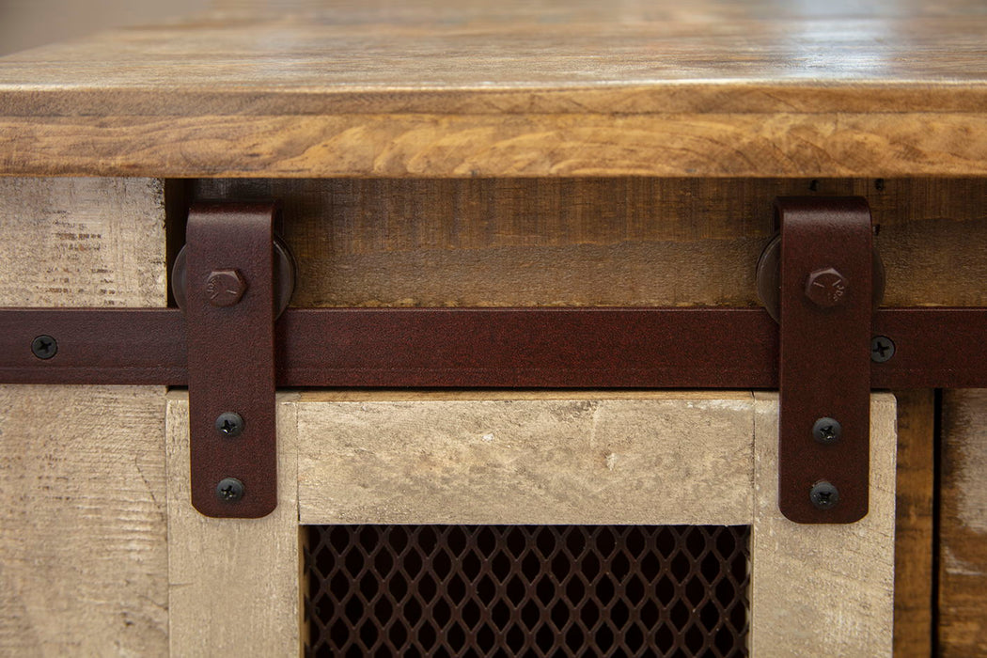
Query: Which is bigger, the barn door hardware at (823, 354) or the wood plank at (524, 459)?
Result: wood plank
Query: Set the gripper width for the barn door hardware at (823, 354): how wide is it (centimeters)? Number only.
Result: 3.9
